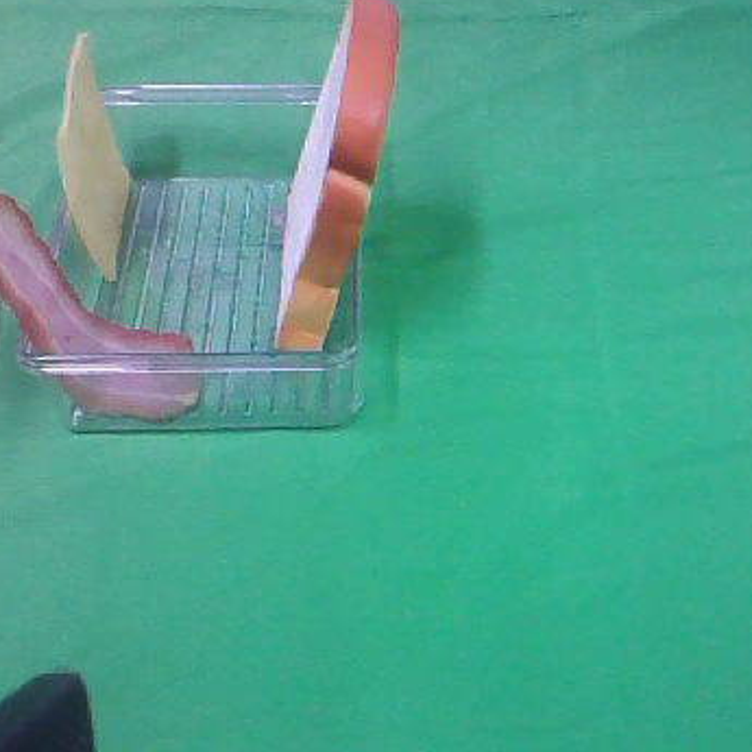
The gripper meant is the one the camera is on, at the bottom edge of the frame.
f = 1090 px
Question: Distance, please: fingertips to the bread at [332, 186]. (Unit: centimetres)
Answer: 32.9 centimeters

